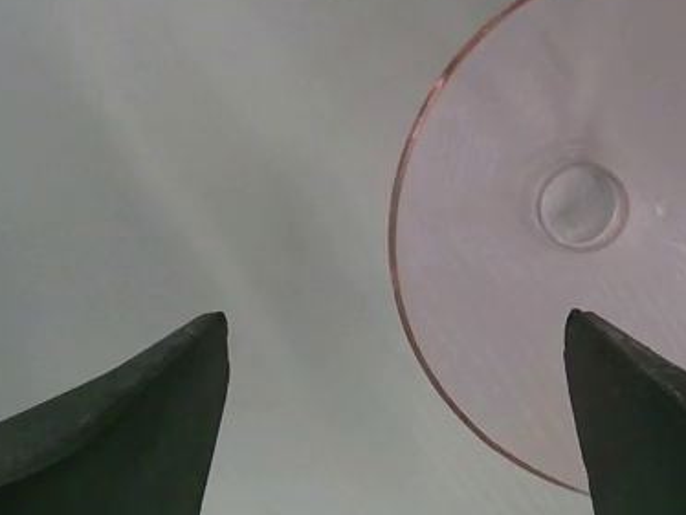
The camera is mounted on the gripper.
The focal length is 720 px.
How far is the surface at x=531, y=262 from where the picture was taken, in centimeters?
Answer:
23.8 cm
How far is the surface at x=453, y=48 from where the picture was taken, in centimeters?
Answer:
23.2 cm
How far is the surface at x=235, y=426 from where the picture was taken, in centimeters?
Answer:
25.9 cm
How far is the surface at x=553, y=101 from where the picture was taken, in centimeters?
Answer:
23.0 cm
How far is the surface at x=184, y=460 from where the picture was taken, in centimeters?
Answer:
12.3 cm
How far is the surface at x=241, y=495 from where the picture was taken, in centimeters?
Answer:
26.3 cm
